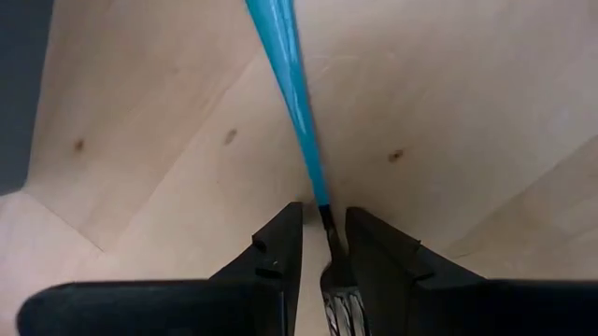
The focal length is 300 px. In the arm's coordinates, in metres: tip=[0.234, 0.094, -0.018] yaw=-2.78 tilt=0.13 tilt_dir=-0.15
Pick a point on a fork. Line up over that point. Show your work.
Fork: at (326, 224)
Where the gripper would land: (329, 223)
Error right in the picture ≈ -0.001 m
Error up in the picture ≈ 0.004 m
Picture right, in the arm's axes = (cos(yaw), sin(yaw)) = (cos(-2.78), sin(-2.78)) = (-0.935, -0.354)
Picture up, in the arm's axes = (-sin(yaw), cos(yaw)) = (0.354, -0.935)
Move = error right × picture right + error up × picture up = -0.001 × (-0.935, -0.354) + 0.004 × (0.354, -0.935) = (0.002, -0.003) m
New position = tip + move = (0.234, 0.094) + (0.002, -0.003) = (0.236, 0.091) m
Length of the move = √(0.002² + (-0.003)²) = 0.004 m
Lined up before moving (within 0.02 m)? 0.004 < 0.02, so yes
